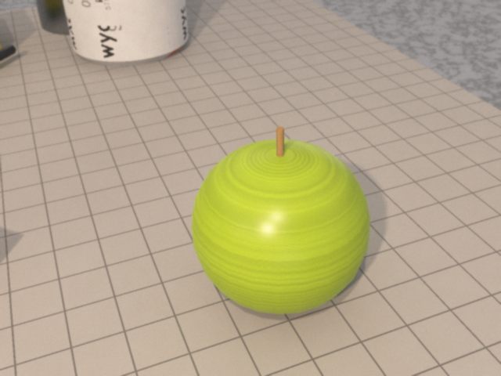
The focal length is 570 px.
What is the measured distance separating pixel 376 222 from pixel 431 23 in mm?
2784

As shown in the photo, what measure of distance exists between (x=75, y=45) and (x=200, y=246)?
0.279m

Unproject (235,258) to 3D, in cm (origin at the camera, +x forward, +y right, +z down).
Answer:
(18.3, -0.5, 2.2)

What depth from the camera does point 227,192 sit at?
0.186 meters

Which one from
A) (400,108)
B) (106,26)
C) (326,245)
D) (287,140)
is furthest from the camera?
(106,26)

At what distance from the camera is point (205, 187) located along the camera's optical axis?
197 millimetres

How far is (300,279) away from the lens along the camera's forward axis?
0.595 feet

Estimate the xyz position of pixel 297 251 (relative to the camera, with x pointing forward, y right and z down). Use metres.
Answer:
(0.178, 0.014, 0.020)

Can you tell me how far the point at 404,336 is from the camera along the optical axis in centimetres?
20.3

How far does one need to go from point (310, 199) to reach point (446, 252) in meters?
0.089

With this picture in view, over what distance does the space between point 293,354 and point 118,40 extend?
277mm

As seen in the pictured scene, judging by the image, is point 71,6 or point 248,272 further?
point 71,6

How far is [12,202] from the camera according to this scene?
0.277m

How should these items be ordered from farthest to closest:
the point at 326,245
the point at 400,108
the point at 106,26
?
the point at 106,26 → the point at 400,108 → the point at 326,245

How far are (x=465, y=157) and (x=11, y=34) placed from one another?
378mm

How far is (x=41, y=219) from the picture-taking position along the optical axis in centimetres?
26.5

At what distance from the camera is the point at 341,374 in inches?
7.49

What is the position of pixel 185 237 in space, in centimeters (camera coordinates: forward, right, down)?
(25.1, -2.8, 2.2)

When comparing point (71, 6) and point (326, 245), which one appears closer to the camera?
point (326, 245)

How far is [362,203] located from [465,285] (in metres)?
0.062

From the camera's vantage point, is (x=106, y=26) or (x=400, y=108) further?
(x=106, y=26)

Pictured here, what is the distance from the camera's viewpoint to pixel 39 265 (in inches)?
9.42

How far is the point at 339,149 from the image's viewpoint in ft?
1.017
